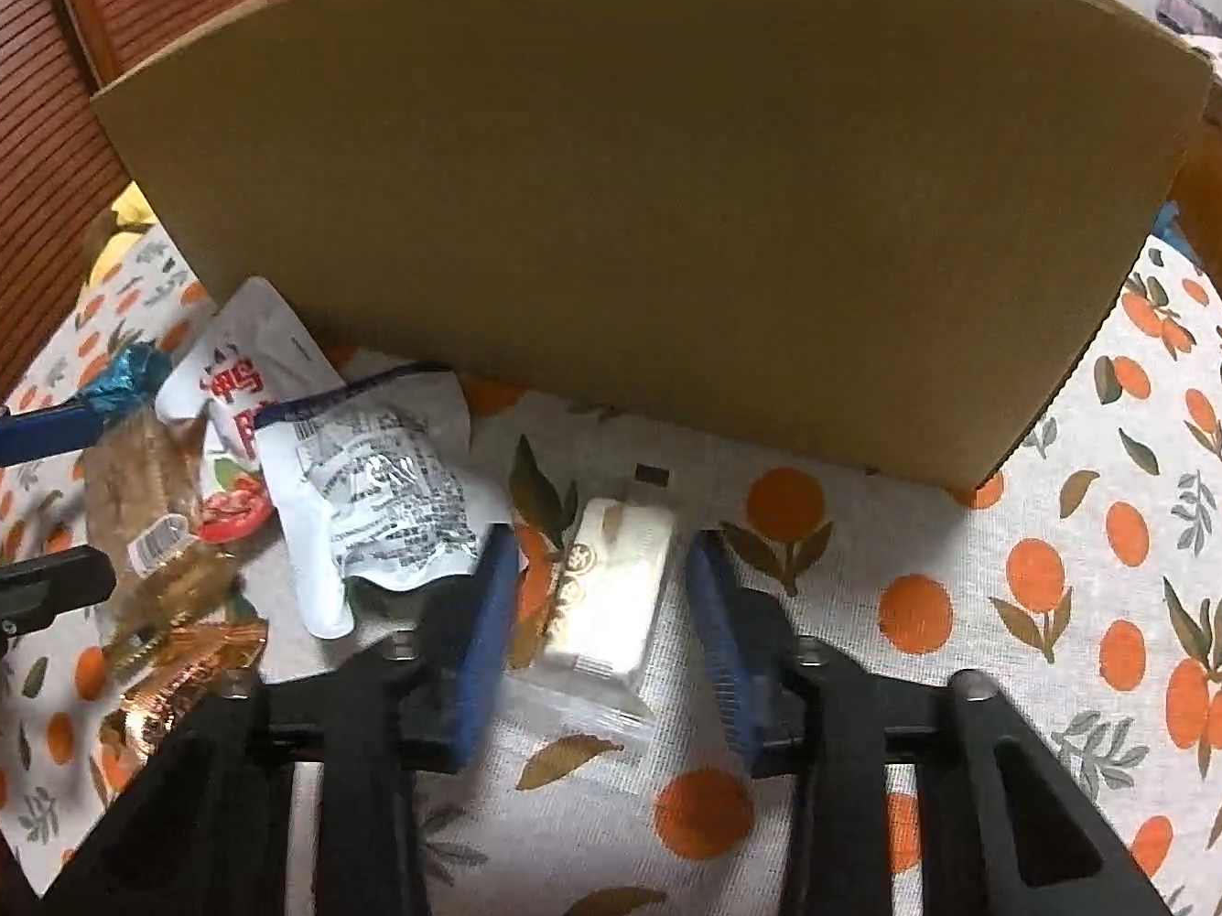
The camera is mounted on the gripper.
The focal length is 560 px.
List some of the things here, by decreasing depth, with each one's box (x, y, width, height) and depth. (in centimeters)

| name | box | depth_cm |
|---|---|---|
| blue foil wrapper | [79, 342, 93, 87] | 17.2 |
| white wrapped snack | [156, 277, 186, 266] | 16.8 |
| white wrapped snack | [256, 365, 253, 274] | 13.0 |
| white wrapped snack | [535, 498, 141, 198] | 11.6 |

